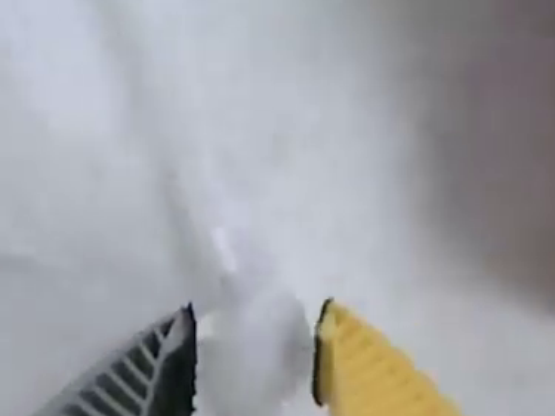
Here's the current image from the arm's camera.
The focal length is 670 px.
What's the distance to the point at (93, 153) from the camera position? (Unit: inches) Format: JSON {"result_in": 5.6}
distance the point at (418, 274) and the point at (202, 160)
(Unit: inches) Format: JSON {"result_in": 2.0}
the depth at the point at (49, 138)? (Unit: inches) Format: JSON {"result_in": 5.6}
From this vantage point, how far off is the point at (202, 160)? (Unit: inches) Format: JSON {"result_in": 5.6}
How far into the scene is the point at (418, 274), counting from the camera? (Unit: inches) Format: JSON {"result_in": 5.6}
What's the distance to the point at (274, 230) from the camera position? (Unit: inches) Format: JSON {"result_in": 5.6}
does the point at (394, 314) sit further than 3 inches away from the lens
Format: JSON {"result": true}
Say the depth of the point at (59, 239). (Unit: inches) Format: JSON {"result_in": 5.7}
